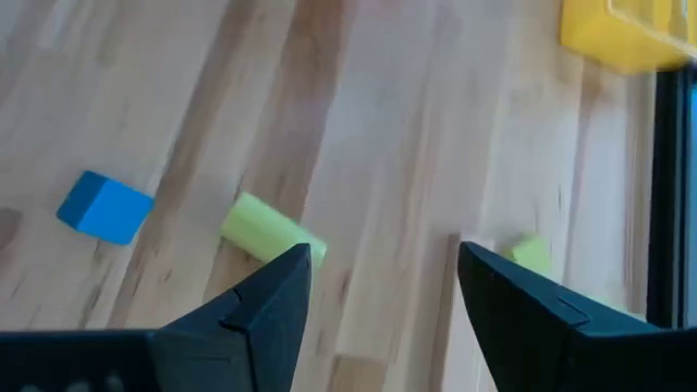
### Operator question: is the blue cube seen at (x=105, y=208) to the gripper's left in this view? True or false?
True.

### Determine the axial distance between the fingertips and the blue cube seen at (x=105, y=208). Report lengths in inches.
About 3.0 in.

